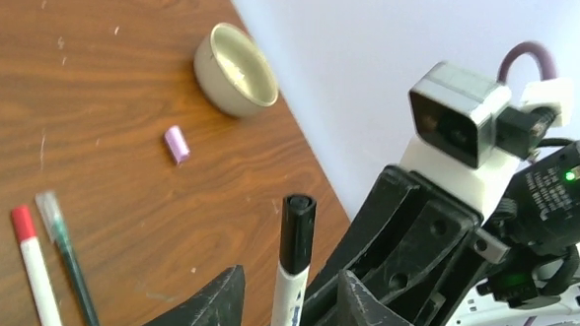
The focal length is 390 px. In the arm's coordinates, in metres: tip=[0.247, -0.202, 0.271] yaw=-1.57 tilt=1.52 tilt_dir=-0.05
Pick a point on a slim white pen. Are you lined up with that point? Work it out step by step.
Slim white pen: at (22, 219)
Going straight down, the gripper lands at: (288, 275)
Offset right in the image ≈ -0.055 m
Offset up in the image ≈ 0.119 m
Image right, in the arm's axes = (cos(yaw), sin(yaw)) = (cos(-1.57), sin(-1.57)) = (0.001, -1.000)
Image up, in the arm's axes = (-sin(yaw), cos(yaw)) = (1.000, 0.001)
Move = offset right × image right + offset up × image up = -0.055 × (0.001, -1.000) + 0.119 × (1.000, 0.001) = (0.119, 0.055) m
Goal = tip + move = (0.247, -0.202) + (0.119, 0.055) = (0.366, -0.147) m
Distance to move = √(0.119² + 0.055²) = 0.131 m
Lined up (within 0.02 m)? 0.131 ≥ 0.02, so no
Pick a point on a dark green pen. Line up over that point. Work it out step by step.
Dark green pen: at (48, 206)
Going straight down, the gripper lands at: (288, 275)
Offset right in the image ≈ -0.042 m
Offset up in the image ≈ 0.140 m
Image right, in the arm's axes = (cos(yaw), sin(yaw)) = (cos(-1.57), sin(-1.57)) = (0.001, -1.000)
Image up, in the arm's axes = (-sin(yaw), cos(yaw)) = (1.000, 0.001)
Move = offset right × image right + offset up × image up = -0.042 × (0.001, -1.000) + 0.140 × (1.000, 0.001) = (0.140, 0.042) m
Goal = tip + move = (0.247, -0.202) + (0.140, 0.042) = (0.387, -0.160) m
Distance to move = √(0.140² + 0.042²) = 0.146 m
Lined up before the move (within 0.02 m)? 0.146 ≥ 0.02, so no
